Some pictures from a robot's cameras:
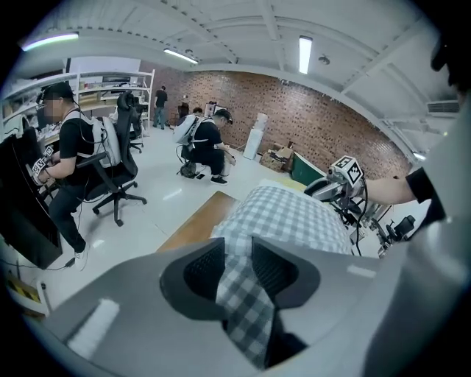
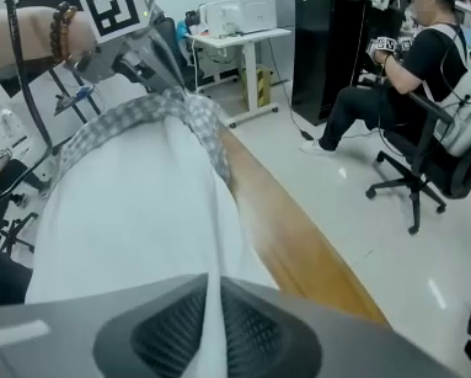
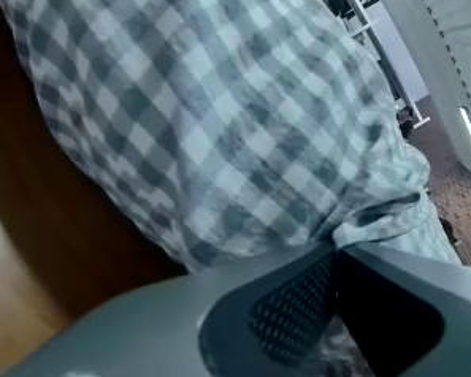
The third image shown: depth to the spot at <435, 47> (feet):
8
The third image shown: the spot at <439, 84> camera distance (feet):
9
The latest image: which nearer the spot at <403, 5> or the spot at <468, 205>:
spot at <403, 5>
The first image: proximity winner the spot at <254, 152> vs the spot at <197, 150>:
spot at <197, 150>
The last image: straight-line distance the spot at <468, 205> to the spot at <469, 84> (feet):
7
